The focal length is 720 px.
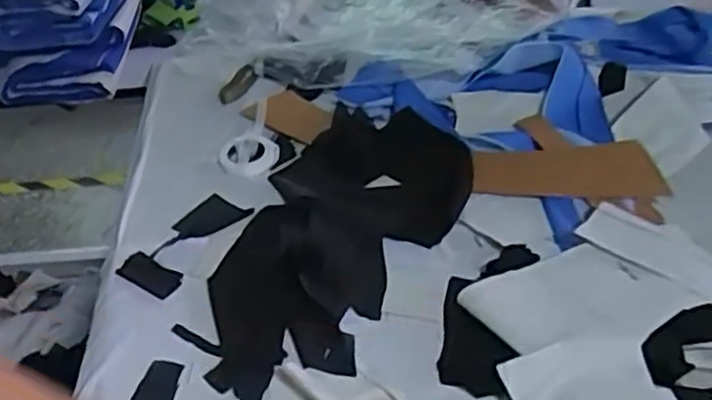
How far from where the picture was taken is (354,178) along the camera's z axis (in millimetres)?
711

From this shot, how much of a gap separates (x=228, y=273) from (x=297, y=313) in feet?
0.241

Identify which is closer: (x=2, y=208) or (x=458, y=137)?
(x=458, y=137)

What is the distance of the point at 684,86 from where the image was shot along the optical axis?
74.1cm

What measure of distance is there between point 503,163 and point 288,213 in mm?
210

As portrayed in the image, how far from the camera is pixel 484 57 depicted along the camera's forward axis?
30.33 inches

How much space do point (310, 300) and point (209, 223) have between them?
0.144m

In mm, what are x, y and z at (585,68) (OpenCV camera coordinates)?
(230, -136, 775)

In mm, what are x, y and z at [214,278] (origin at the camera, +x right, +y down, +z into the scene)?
(-121, 66, 611)

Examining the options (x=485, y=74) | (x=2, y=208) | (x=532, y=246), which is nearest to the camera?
(x=532, y=246)

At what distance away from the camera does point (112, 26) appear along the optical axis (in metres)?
1.016

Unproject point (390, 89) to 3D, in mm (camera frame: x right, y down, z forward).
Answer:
(35, -121, 796)

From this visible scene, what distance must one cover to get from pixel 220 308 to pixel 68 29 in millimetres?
585

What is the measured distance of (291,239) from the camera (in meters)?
0.630

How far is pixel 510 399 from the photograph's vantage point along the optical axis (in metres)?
0.509

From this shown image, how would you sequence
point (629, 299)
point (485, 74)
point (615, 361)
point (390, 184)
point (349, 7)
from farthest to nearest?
point (349, 7) > point (485, 74) > point (390, 184) > point (629, 299) > point (615, 361)

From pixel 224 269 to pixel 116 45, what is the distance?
543 millimetres

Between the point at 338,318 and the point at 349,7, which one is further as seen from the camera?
the point at 349,7

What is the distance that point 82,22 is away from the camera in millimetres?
979

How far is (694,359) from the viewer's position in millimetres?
547

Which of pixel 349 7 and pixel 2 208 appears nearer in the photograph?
pixel 349 7

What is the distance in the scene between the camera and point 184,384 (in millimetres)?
543

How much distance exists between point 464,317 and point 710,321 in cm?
16.8
